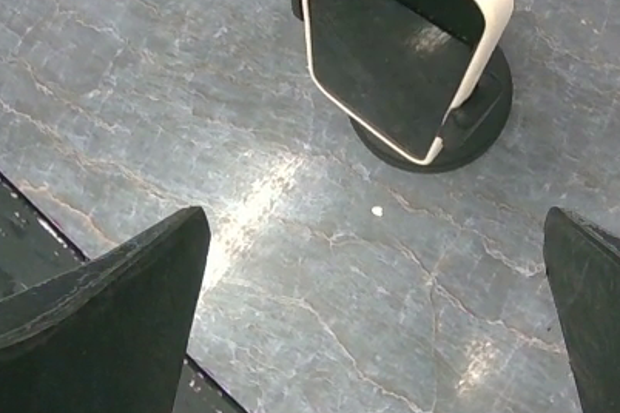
Input: How far apart are the fingertips and the phone at (401, 48)? Tell me briefly.
Output: I estimate 3 in.
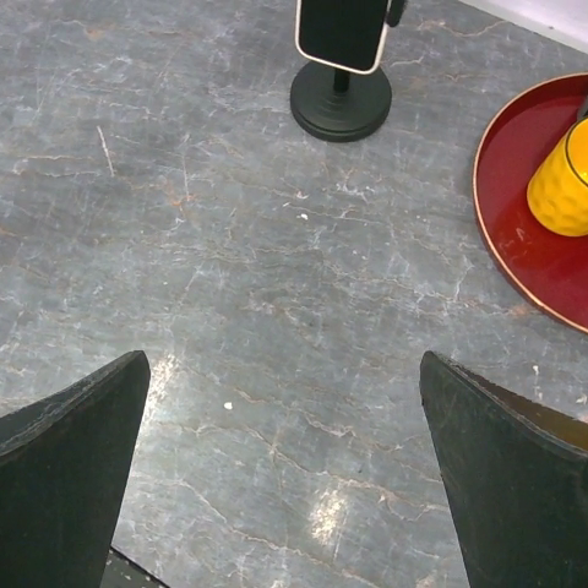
Input: How far apart are the fingertips and the stand at (342, 109)? Tell me briefly.
Output: I estimate 17 in.
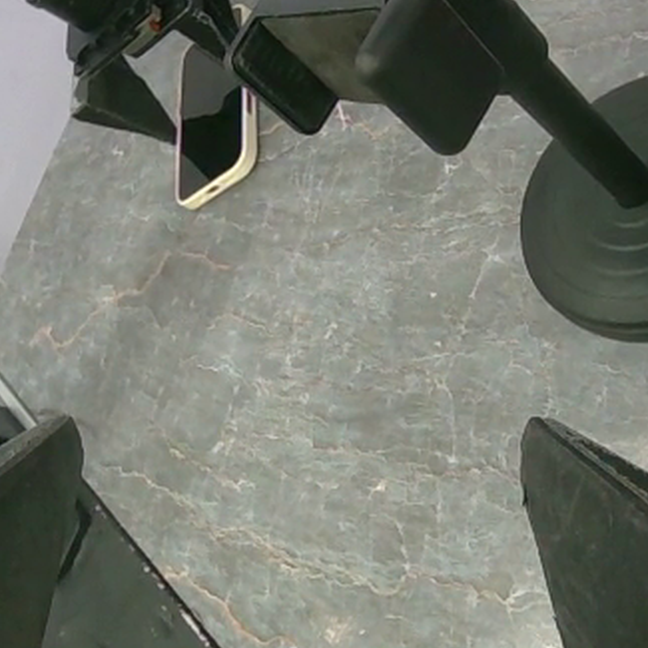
Input: How far apart are the fingertips and the phone at (218, 128)? Tell me briefly.
Output: I estimate 17 in.
